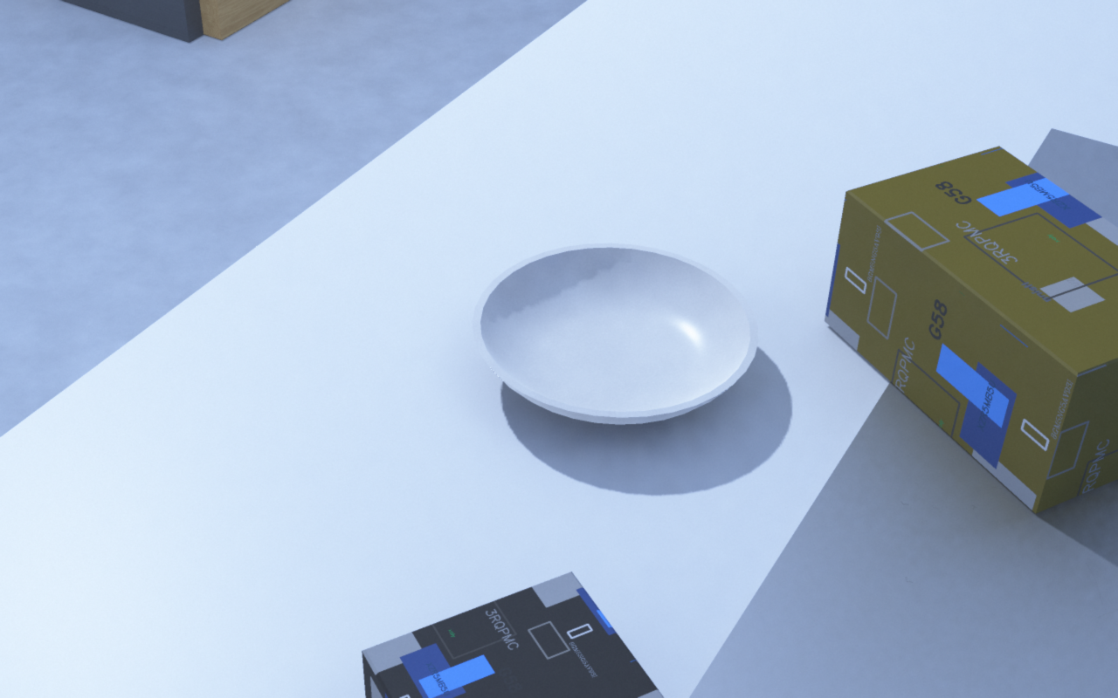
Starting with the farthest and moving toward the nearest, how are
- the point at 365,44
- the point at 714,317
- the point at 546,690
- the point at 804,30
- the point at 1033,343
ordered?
the point at 365,44 → the point at 804,30 → the point at 714,317 → the point at 1033,343 → the point at 546,690

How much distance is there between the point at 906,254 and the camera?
1.781 ft

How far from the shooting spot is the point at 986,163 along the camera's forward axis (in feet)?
1.906

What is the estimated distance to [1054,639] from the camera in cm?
47.7

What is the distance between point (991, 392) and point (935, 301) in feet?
0.123

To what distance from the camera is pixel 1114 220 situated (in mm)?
665

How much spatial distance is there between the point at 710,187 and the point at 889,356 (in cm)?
14.4

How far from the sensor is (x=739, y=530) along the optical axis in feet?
1.680

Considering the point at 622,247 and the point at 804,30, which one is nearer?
the point at 622,247

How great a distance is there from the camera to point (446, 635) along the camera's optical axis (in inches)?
17.06

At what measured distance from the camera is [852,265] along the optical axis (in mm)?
574

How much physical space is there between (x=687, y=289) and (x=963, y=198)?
10.8 cm

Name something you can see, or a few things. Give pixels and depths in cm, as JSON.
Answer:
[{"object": "box", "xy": [990, 316], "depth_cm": 51.2}]

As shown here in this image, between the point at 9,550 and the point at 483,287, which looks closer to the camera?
the point at 9,550

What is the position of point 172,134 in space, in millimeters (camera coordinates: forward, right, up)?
(2075, -521, 289)

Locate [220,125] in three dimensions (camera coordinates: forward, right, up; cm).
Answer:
(209.8, -46.1, 30.5)

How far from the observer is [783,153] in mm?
703

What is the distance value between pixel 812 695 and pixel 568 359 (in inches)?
6.68
